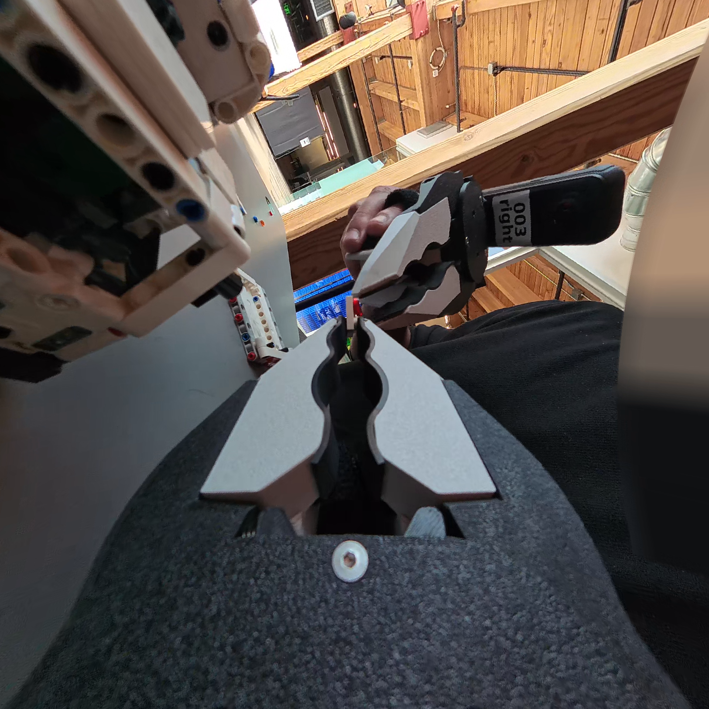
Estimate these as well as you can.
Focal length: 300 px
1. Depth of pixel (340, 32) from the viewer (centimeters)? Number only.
447.0
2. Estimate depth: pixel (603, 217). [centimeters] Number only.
17.9
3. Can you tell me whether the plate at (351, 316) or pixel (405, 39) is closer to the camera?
plate at (351, 316)
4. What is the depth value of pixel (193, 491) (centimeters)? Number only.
6.4
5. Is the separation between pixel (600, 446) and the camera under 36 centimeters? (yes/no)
yes
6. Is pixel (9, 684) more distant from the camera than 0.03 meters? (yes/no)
yes
